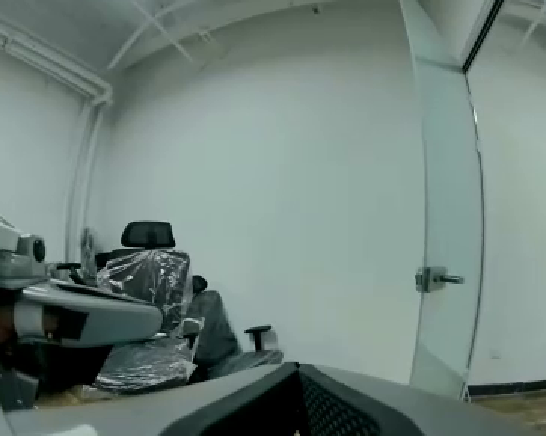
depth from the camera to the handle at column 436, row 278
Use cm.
52.8 cm
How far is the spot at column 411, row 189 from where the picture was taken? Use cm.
129.0 cm
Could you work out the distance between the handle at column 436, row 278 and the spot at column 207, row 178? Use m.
1.675 m
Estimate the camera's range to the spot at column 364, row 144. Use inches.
56.7 in
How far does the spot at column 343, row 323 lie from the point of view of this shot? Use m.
1.296 m
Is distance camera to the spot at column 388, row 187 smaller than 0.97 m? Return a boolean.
false
